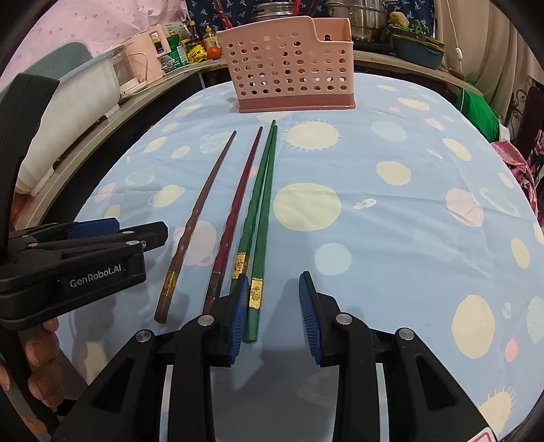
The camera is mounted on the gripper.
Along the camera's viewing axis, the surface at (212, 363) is 0.064 m out.
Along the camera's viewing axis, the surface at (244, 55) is 0.220 m out.
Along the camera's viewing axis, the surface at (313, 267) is 0.133 m out.
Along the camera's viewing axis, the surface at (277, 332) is 0.112 m out.
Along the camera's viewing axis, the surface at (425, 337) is 0.090 m out.
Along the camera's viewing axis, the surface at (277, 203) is 0.170 m out.
